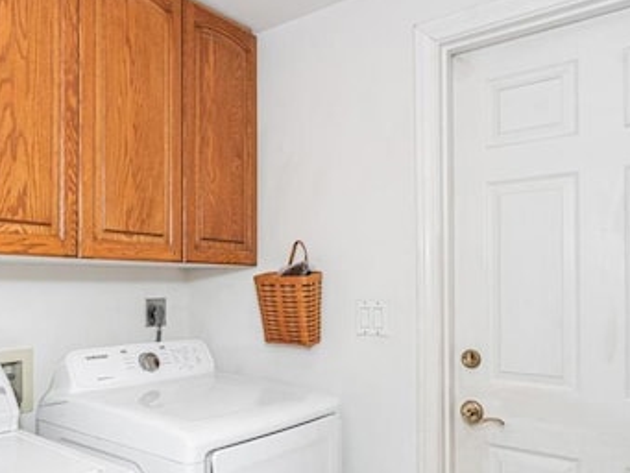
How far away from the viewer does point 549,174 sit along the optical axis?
1673mm

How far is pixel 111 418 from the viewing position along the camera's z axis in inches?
54.8

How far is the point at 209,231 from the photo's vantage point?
192cm

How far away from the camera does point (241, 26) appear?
2.14 meters

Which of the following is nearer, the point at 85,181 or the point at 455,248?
the point at 85,181

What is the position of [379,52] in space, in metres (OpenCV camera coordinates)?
(0.20, -0.58, 1.91)

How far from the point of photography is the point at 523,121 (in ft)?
5.67

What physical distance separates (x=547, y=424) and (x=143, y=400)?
1146mm

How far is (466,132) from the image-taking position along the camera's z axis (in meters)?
1.81

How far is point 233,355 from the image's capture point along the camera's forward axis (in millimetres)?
2148

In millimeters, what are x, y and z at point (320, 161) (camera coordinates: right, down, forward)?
(11, -251, 1992)

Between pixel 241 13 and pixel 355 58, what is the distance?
0.45 meters

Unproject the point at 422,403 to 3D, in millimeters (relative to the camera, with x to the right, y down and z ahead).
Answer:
(317, 506, 1701)

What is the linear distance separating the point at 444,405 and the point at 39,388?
1.29 meters

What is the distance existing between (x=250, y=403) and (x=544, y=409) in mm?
827

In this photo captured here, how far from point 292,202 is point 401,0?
0.72m

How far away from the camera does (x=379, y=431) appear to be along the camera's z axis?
1775mm

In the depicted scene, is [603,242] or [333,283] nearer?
[603,242]

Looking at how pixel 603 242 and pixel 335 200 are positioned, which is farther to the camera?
pixel 335 200

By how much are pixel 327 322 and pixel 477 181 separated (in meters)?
0.65

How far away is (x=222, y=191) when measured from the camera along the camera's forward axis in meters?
1.98
